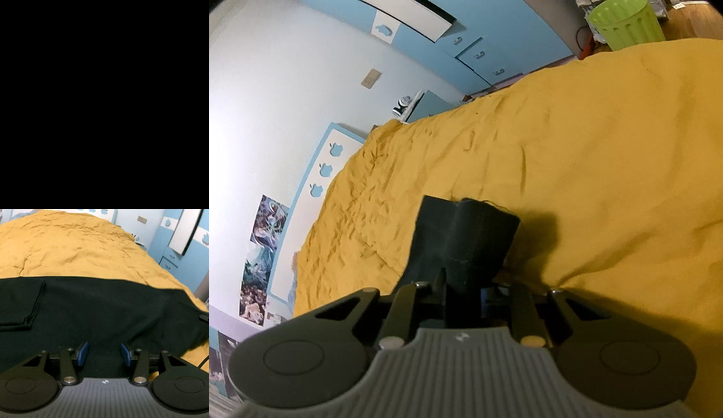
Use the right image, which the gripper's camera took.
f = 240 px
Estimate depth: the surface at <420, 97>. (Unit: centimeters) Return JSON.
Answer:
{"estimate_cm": 143.5}
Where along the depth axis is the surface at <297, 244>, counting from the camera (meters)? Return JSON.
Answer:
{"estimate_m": 1.595}
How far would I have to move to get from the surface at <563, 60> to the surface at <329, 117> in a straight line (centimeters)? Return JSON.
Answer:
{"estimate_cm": 166.4}
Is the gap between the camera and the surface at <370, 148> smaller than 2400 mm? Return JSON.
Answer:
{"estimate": true}
